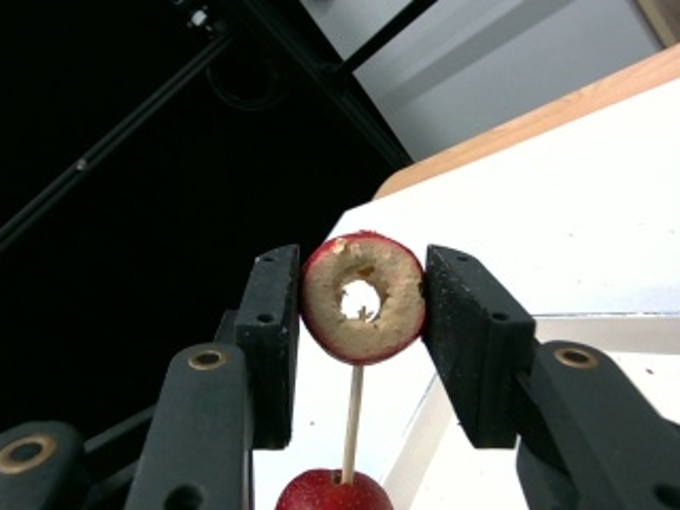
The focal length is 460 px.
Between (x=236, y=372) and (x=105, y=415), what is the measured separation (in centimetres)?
118.1

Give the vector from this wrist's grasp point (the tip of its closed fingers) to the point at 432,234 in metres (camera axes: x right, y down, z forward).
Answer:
(0.077, -0.024, 0.300)

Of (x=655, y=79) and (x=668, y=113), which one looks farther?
(x=655, y=79)

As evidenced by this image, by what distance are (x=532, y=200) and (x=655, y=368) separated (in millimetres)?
172

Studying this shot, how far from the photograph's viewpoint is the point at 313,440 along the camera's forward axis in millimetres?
323

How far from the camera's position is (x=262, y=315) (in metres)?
0.07

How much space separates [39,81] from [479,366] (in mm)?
1247

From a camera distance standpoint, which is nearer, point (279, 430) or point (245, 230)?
point (279, 430)

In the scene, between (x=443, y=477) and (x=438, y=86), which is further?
(x=438, y=86)

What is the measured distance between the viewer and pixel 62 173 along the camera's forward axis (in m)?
1.04

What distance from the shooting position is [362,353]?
3.35 inches

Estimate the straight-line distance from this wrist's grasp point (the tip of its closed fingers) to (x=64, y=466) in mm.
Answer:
74

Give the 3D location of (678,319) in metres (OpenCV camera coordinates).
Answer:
(0.127, 0.024, 0.178)

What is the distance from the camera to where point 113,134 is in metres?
1.09

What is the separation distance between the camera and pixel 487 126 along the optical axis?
1.64m

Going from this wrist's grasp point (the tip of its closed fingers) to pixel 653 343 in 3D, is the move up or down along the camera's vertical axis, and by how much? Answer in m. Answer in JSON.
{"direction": "down", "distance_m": 0.029}

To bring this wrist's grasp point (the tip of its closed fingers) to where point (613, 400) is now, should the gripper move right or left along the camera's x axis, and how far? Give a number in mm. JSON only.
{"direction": "right", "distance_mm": 30}

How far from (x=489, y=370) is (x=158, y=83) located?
1.28m

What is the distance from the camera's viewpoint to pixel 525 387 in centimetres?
6.9

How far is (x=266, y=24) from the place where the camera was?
4.046ft

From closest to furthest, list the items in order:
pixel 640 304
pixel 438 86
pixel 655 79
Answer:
1. pixel 640 304
2. pixel 655 79
3. pixel 438 86

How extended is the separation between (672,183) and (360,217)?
0.37 m

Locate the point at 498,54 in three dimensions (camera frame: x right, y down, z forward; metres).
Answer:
(0.492, -0.627, 1.455)

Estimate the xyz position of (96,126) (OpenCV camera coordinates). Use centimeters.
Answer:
(-58.4, -30.8, 107.9)

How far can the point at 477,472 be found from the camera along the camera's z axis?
211 millimetres

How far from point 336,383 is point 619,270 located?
8.10 inches

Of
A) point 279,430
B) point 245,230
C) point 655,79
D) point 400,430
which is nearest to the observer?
point 279,430
